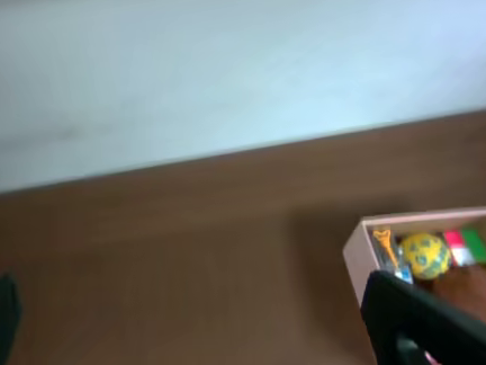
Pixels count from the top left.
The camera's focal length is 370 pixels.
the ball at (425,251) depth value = 51cm
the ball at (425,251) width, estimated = 6cm
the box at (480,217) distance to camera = 51cm
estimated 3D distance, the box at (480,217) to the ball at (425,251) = 9cm
